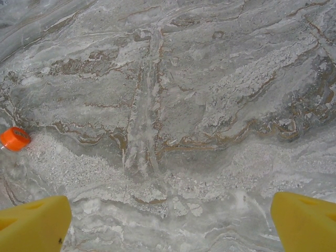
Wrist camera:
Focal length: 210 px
the orange cap at (15, 138) offset from the fingertips along pointing direction	16.5 centimeters
the orange cap at (15, 138) left/right from fingers	20.2 centimeters to the left
